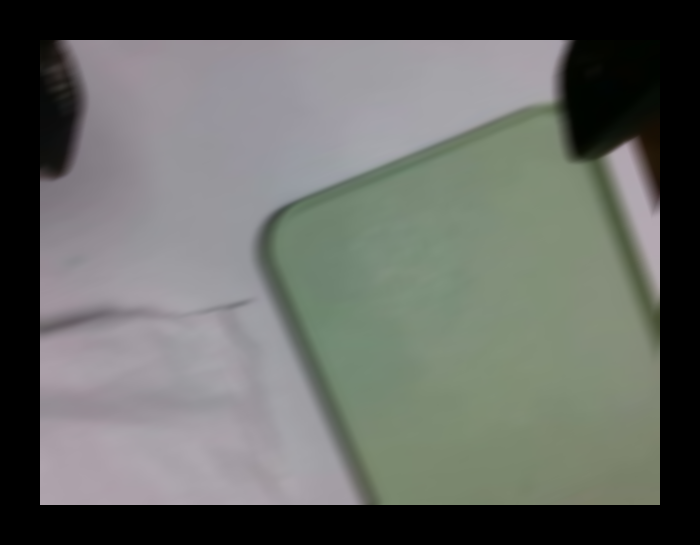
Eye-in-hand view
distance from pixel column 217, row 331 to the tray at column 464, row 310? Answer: around 18.0 centimeters
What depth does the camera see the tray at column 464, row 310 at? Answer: around 36.1 centimeters
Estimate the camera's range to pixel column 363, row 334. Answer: around 34.5 centimeters
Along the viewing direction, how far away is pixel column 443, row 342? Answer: around 35.7 centimeters
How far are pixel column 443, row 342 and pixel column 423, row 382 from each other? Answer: around 3.3 centimeters
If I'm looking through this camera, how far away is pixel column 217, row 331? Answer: around 32.3 centimeters
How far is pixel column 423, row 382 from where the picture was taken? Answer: around 35.3 centimeters
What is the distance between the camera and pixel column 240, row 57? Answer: around 33.2 centimeters
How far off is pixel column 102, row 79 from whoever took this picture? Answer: around 31.4 centimeters
